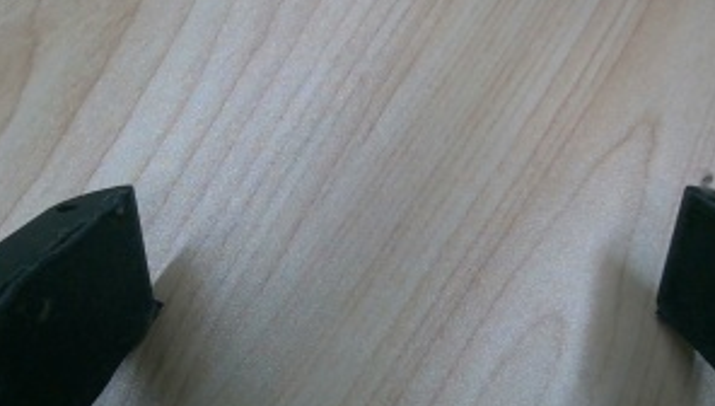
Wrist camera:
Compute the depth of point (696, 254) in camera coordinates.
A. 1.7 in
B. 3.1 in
B
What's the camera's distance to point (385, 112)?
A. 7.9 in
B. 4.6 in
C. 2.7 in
B
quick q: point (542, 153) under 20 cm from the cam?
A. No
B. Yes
B
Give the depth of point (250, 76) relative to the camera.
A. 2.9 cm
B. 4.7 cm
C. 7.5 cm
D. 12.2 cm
D
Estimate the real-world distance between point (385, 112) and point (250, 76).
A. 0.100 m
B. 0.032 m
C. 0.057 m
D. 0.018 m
B
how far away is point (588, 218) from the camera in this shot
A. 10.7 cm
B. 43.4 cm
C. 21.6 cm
A
